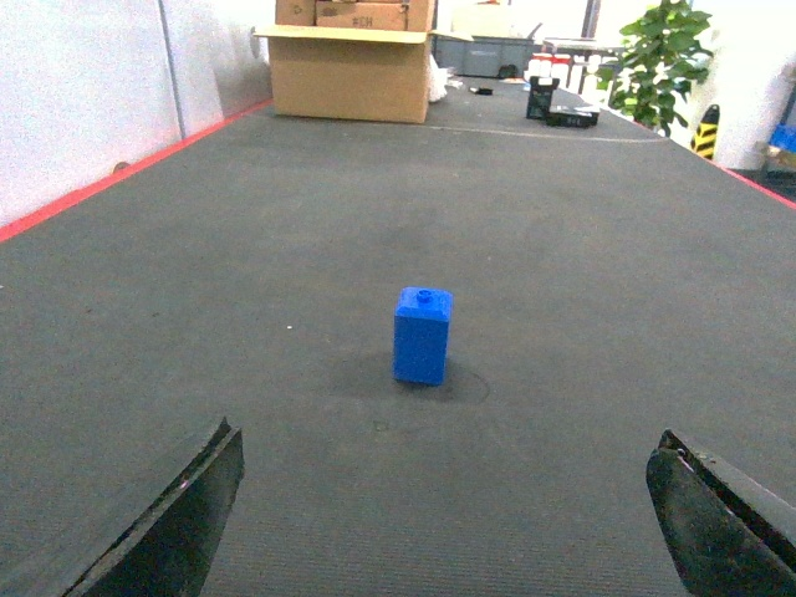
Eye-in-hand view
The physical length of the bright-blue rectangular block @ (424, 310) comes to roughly 8 cm.
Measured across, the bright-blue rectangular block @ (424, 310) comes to 4 cm.
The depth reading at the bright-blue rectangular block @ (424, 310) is 41 cm.
